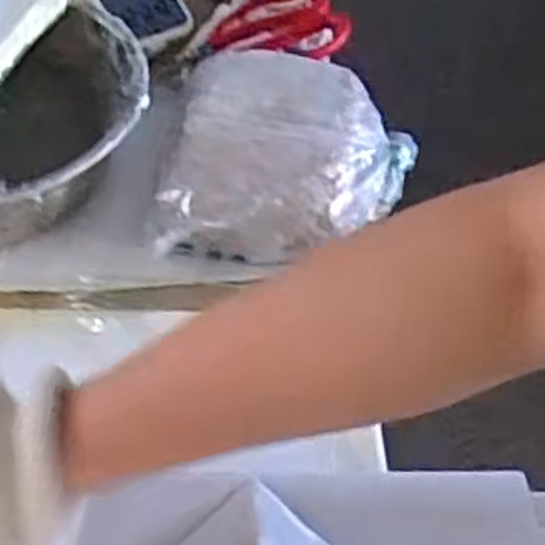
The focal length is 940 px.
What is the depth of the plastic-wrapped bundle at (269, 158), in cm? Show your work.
Edges: (162, 164), (415, 162)
Actual span ≈ 16.0 cm
Apparent span = √((415 − 162)² + (164 − 162)²) = 253 px
Depth = focal length × actual span / apparent span = 940 × 16.0 / 253 = 59.4 cm
